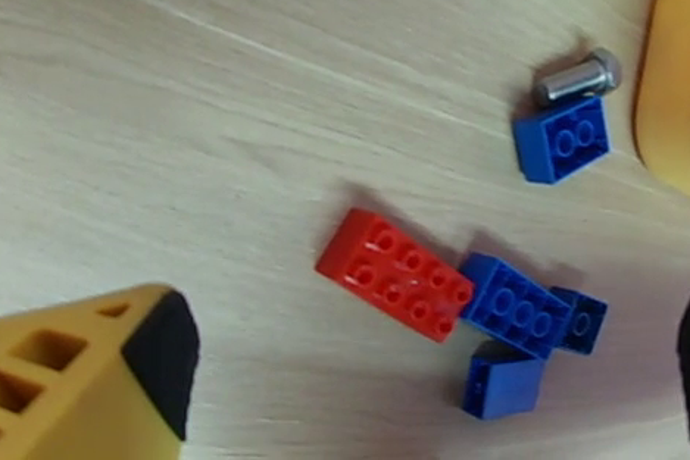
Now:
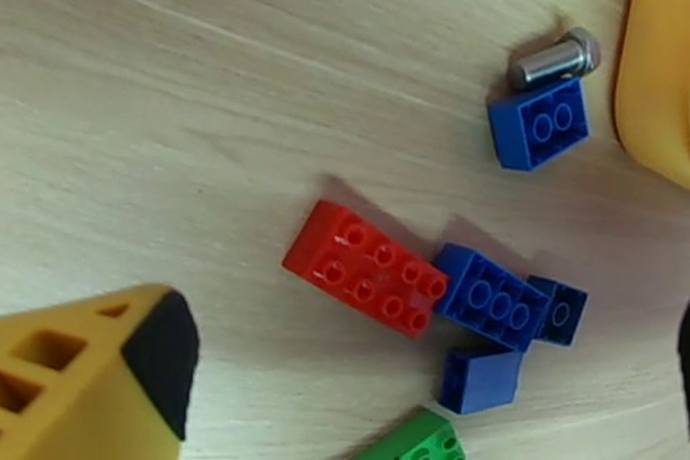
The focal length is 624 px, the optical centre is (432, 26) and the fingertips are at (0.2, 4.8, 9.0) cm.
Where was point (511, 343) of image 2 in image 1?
[533, 350]
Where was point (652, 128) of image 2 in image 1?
[671, 145]
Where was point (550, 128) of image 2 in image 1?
[573, 144]
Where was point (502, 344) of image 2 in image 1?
[524, 351]
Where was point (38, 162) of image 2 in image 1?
[84, 165]
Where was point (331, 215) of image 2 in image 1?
[363, 222]
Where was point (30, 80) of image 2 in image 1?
[78, 88]
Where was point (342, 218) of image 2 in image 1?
[373, 225]
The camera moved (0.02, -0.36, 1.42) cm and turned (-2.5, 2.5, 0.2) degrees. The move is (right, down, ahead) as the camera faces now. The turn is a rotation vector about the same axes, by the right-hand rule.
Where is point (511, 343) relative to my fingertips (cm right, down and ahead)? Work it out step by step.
Same point in image 1: (533, 350)
Lens distortion: too large to triangulate
Depth by eye ≈ 26.6 cm
Right of the camera ≈ 3.8 cm
Down from the camera ≈ 15.2 cm
Offset = (right, down, depth) - fingertips = (3.8, 15.2, 26.6) - (0.2, 4.8, 9.0) = (3.6, 10.4, 17.6) cm
Between the fingers? no
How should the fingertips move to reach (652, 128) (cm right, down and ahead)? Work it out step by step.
Same point in image 1: (671, 145)
Lens distortion: too large to triangulate
Depth by eye ≈ 32.6 cm
Right of the camera ≈ 12.2 cm
Down from the camera ≈ 5.7 cm
Offset = (right, down, depth) - fingertips = (12.2, 5.7, 32.6) - (0.2, 4.8, 9.0) = (12.0, 0.9, 23.6) cm
Between the fingers? no
